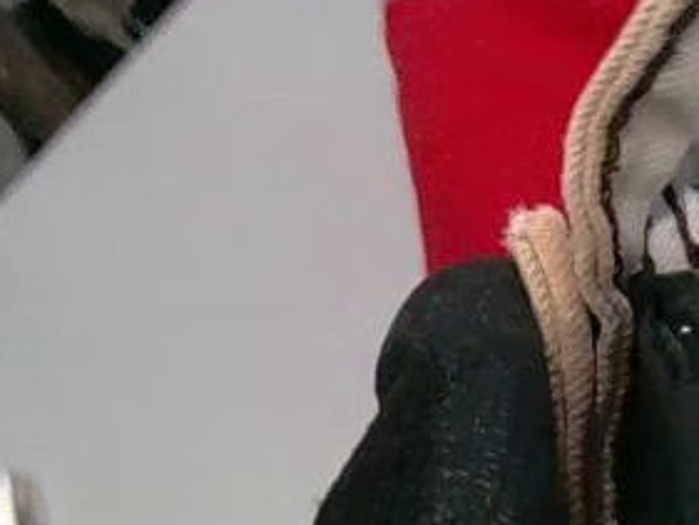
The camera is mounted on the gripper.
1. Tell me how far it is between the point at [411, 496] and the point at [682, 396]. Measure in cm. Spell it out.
two centimetres
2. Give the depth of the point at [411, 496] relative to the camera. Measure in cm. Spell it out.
six centimetres
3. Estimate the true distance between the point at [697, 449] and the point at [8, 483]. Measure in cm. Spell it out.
thirty-nine centimetres
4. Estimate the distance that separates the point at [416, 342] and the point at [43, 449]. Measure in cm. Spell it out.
thirty-seven centimetres
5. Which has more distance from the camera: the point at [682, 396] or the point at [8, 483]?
the point at [8, 483]
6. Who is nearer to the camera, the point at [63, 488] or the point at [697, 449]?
the point at [697, 449]
